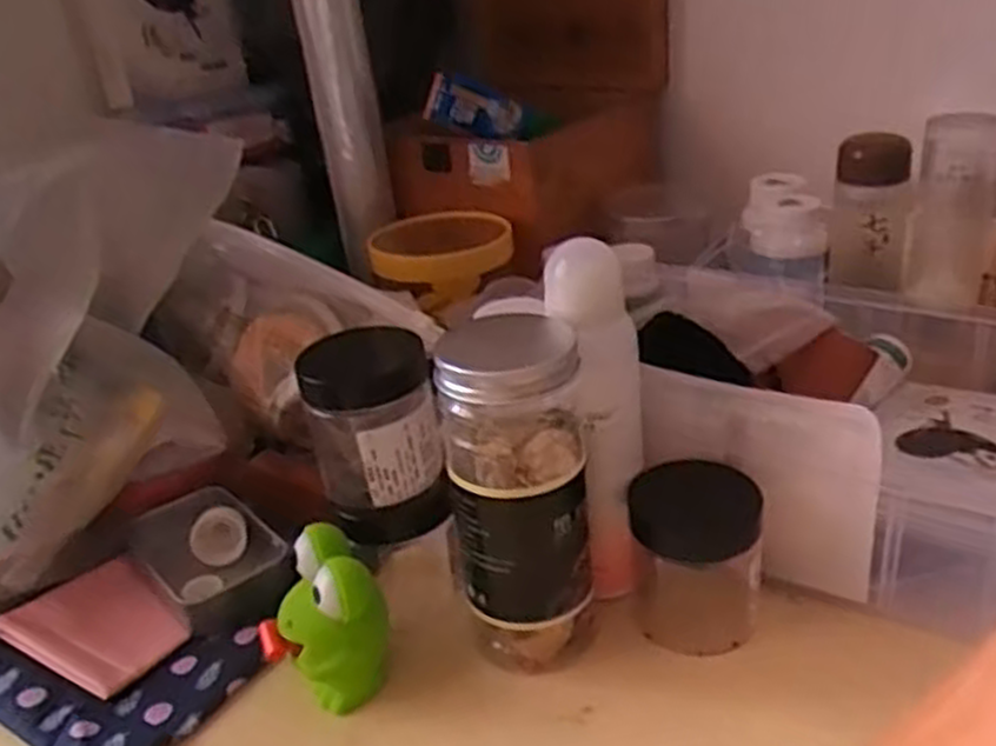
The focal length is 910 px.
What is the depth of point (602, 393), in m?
0.390
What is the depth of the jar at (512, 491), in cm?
39.9
